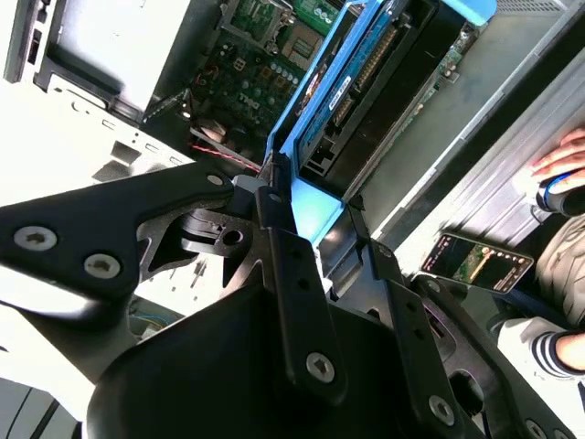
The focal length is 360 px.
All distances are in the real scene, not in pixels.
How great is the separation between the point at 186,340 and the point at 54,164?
1.778 ft

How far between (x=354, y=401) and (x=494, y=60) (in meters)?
0.367

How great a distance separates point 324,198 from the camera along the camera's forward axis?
14.5 cm

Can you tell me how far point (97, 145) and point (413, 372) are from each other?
0.515m

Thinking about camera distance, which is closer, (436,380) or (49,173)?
(436,380)

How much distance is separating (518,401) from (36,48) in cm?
35.4

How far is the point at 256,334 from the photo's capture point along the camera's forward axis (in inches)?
2.86

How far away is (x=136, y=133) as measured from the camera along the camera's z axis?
29.7 cm

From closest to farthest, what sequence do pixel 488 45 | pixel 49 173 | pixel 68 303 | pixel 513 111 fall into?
pixel 68 303 < pixel 513 111 < pixel 488 45 < pixel 49 173

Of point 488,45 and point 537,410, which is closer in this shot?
point 537,410

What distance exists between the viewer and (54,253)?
63mm

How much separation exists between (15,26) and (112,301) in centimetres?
30.2

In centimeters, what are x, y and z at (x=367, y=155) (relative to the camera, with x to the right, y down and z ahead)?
(3.0, -2.4, 14.2)

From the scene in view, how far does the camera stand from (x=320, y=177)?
145 millimetres

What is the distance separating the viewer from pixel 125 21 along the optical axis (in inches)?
10.58

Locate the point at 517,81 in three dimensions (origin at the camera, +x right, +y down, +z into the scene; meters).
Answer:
(0.173, -0.104, 0.273)

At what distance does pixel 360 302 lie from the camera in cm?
11.3

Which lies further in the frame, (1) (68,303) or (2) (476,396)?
(2) (476,396)

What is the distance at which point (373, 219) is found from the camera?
398mm

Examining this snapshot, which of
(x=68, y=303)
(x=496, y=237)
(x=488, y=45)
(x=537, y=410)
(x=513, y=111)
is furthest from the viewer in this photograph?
(x=496, y=237)

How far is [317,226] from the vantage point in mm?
152

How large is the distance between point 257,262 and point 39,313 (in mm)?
47

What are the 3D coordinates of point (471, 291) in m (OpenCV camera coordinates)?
(0.373, 0.152, 0.744)
